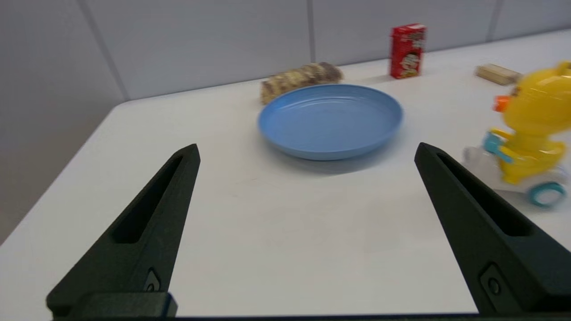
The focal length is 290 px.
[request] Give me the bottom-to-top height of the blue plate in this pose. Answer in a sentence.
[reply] Its top is 28 millimetres up.
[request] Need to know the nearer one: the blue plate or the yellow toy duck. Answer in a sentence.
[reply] I'd say the yellow toy duck.
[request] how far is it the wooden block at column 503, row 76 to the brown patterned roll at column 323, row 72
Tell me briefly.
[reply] 292 millimetres or so.
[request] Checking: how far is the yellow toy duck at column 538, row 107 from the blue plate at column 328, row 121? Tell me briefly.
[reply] Looks like 242 millimetres.
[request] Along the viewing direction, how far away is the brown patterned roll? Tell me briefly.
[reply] Depth: 507 millimetres.
